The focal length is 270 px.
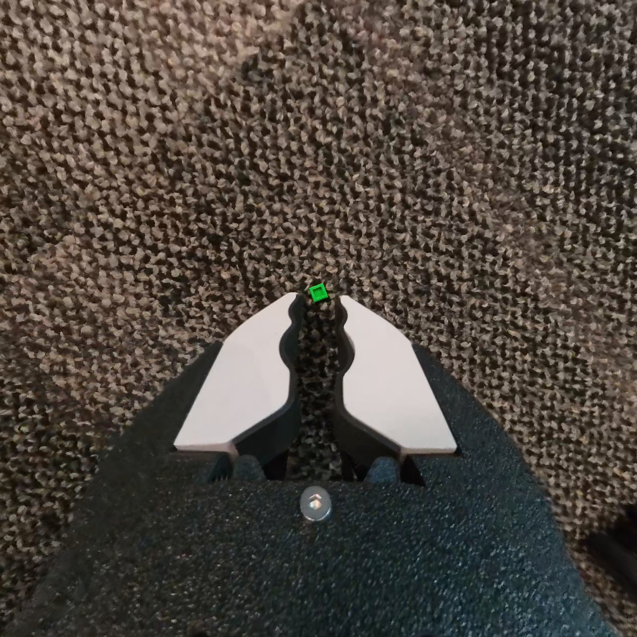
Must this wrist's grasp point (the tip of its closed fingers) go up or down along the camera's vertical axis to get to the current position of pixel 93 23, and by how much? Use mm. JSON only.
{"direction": "up", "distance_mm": 120}

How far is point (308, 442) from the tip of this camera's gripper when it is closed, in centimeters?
8.1

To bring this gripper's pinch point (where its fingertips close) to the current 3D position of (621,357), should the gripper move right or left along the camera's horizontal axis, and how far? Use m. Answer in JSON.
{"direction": "right", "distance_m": 0.173}

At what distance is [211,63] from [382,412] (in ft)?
0.54

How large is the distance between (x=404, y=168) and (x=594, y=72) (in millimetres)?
103

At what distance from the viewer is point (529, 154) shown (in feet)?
0.44

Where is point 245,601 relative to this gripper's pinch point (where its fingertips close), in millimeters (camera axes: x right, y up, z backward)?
(-11, -51, 105)

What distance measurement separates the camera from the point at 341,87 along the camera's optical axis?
127 millimetres

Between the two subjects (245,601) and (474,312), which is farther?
(474,312)

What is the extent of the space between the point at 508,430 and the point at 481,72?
18.9cm

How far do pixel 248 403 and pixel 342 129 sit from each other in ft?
0.43

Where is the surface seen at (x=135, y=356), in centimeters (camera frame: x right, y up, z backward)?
(-9.5, -2.0, -13.9)

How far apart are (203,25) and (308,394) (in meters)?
0.18

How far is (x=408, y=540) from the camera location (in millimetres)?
45

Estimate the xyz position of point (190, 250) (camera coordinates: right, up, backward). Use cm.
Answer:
(-6.4, 3.4, -13.4)

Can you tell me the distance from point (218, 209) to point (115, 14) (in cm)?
9.0

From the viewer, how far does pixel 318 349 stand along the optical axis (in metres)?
0.14

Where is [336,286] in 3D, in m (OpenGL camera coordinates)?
(0.010, 0.017, -0.140)

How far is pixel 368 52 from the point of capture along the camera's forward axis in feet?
0.41

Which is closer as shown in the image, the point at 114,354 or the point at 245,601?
the point at 245,601

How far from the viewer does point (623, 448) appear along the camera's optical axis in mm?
162

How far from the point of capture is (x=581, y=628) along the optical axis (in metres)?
0.04

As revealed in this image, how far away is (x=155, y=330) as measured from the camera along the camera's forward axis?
138 mm

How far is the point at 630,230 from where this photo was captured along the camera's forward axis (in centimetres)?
14.3

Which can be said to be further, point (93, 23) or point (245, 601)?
point (93, 23)
